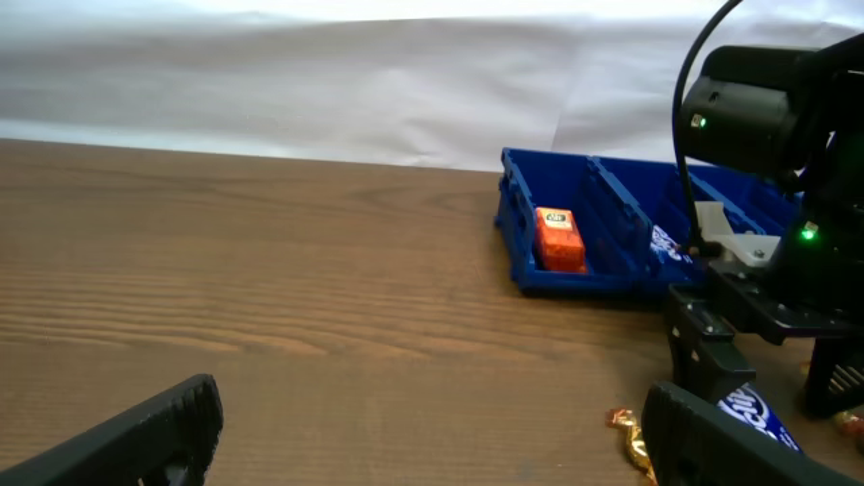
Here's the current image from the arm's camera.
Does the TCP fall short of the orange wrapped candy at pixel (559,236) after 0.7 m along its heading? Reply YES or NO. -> NO
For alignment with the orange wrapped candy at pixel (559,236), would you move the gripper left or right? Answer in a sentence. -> Aligning the TCP with the orange wrapped candy at pixel (559,236) requires a shift to the right.
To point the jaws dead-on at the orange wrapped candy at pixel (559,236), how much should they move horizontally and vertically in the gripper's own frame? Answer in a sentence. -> The sideways and vertical offset from the gripper's axis to the orange wrapped candy at pixel (559,236) is 0.106 m right and 0.098 m down.
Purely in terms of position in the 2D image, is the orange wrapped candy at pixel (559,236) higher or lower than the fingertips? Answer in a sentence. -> In the 2D image, the orange wrapped candy at pixel (559,236) appears higher than the fingertips.
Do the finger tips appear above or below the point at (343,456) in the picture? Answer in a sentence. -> In the picture, the finger tips are above the point at (343,456).
